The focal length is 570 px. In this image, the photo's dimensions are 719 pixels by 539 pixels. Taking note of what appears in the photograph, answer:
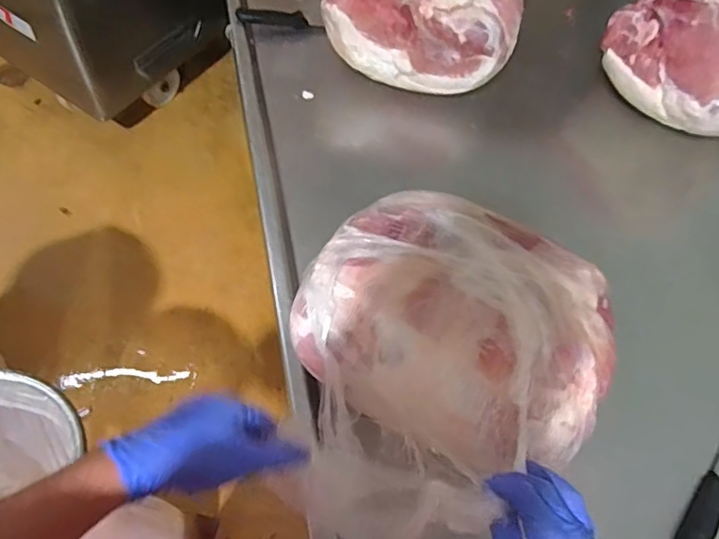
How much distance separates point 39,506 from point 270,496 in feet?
3.628

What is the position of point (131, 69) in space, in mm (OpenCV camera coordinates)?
(-706, -622, 1701)

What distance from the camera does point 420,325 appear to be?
1.976 feet

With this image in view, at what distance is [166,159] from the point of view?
1.909m

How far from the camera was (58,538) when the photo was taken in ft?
1.240

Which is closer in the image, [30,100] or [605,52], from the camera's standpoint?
[605,52]

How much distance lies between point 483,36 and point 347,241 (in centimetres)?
46.3

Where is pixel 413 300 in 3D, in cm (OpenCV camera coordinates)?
(5.6, 3.3, 61.5)

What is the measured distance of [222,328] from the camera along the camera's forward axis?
1.634m

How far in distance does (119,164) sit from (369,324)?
5.057 feet

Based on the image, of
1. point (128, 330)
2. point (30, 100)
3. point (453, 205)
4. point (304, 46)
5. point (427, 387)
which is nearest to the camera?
point (427, 387)

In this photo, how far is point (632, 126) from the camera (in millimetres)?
1102

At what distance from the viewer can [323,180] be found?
37.02 inches

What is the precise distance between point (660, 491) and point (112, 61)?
169.5 centimetres

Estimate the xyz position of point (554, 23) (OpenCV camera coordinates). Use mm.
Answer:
(392, -499, 1190)

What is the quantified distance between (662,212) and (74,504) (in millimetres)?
991

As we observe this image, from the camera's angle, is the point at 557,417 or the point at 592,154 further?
the point at 592,154

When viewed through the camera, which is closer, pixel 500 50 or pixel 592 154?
pixel 500 50

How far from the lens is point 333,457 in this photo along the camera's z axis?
0.653 m

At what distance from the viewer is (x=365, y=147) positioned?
101.9 cm

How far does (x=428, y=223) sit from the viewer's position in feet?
2.193

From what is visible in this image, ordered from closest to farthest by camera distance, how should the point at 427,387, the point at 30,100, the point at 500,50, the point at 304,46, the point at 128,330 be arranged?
1. the point at 427,387
2. the point at 500,50
3. the point at 304,46
4. the point at 128,330
5. the point at 30,100

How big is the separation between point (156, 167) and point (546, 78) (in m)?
1.297
